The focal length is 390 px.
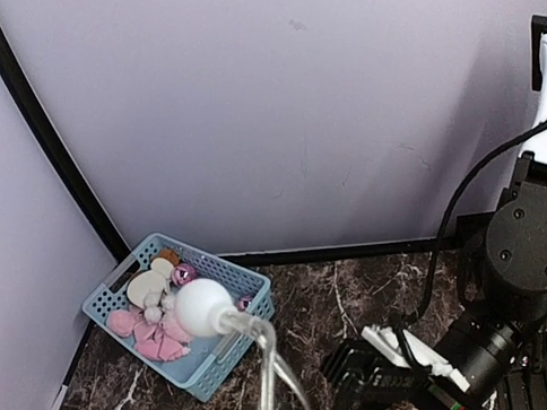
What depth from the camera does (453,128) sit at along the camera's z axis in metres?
0.558

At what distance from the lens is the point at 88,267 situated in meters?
0.758

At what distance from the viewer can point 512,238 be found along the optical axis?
188 mm

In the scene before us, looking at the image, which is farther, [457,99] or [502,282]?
[457,99]

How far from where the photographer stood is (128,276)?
0.698 meters

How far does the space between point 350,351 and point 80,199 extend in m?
0.708

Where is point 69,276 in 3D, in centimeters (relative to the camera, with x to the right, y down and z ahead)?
(-40.9, 14.2, 69.6)

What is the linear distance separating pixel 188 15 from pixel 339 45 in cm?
21.7

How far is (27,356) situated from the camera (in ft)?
1.813

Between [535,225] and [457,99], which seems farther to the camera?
[457,99]

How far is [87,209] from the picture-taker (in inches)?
29.76

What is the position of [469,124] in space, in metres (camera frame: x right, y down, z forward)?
(0.309, -0.127, 0.549)

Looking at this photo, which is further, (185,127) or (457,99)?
(185,127)

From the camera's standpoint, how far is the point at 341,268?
0.660 metres

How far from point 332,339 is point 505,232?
0.412m

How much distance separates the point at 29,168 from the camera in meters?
0.623

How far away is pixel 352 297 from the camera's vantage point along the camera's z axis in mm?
607

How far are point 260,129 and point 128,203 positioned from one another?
13.45 inches

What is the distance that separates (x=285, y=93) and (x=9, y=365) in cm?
63.7

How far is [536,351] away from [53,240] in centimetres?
83.9

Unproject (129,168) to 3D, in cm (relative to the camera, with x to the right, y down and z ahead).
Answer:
(-27.5, -7.0, 70.4)

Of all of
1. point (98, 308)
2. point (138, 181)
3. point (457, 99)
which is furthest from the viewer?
point (138, 181)

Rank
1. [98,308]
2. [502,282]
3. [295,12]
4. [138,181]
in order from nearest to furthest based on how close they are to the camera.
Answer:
[502,282], [295,12], [98,308], [138,181]
